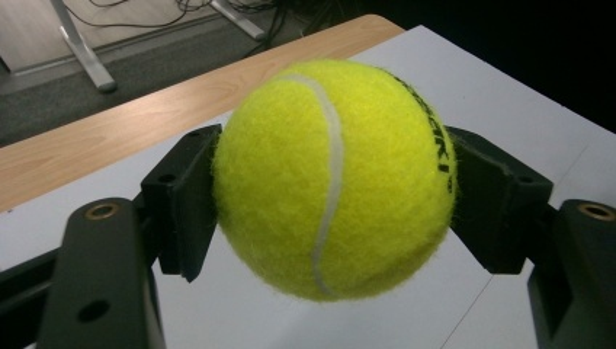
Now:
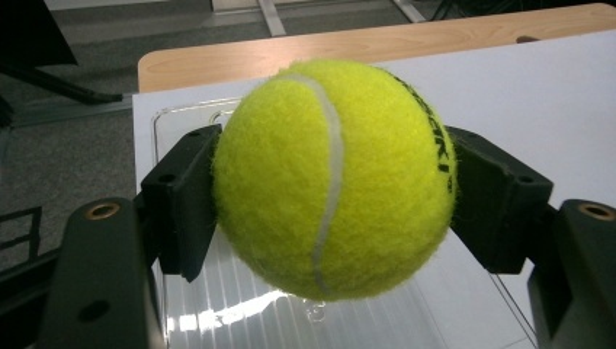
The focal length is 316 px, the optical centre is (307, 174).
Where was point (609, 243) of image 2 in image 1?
on the gripper
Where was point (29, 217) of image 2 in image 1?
out of view
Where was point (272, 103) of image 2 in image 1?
moved
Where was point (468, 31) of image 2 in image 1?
[236, 79]
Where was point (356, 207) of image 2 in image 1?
moved
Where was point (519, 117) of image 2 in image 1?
hidden
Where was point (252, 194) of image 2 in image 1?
moved
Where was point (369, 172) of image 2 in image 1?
moved
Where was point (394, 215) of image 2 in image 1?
moved
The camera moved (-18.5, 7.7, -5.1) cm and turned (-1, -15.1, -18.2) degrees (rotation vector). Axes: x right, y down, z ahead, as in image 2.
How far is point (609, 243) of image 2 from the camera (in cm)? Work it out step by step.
Match in image 1: it moves with the camera, so can't triangulate
Depth ≈ 6.2 cm
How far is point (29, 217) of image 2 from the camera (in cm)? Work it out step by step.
Match in image 1: out of view, so can't triangulate
Depth ≈ 92.2 cm
